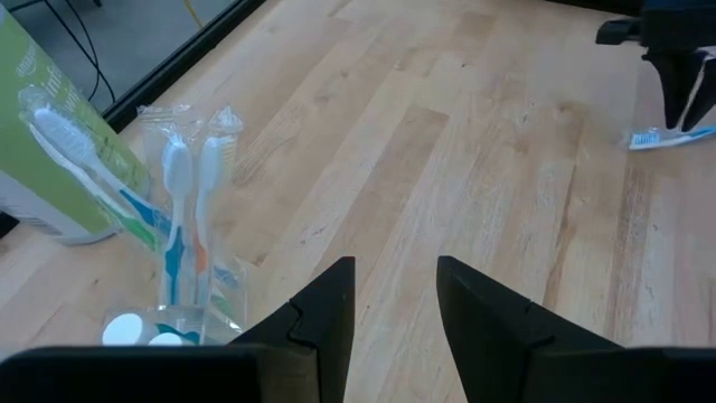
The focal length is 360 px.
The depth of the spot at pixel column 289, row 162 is 39 centimeters.
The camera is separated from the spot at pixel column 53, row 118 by 18 centimeters.
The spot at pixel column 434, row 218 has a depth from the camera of 34 centimeters.
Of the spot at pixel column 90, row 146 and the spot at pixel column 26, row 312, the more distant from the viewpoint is the spot at pixel column 26, row 312.
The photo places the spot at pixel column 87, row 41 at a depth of 203 centimeters.
